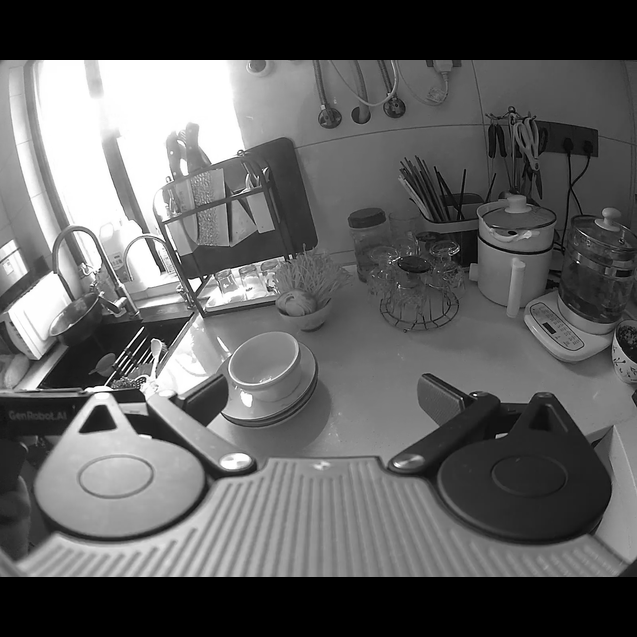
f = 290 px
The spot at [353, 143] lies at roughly 64.1 cm from the camera.
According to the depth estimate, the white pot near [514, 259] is 46.2 cm from the camera.
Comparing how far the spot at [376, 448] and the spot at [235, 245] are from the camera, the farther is the spot at [235, 245].
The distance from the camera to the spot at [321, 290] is 58.8 cm.
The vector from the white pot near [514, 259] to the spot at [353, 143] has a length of 45.4 cm.
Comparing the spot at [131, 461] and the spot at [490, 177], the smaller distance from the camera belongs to the spot at [131, 461].
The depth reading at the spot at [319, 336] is 60.7 cm.
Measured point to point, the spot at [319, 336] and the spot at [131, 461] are 56.1 cm apart.
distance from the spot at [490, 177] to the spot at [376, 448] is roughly 68.2 cm
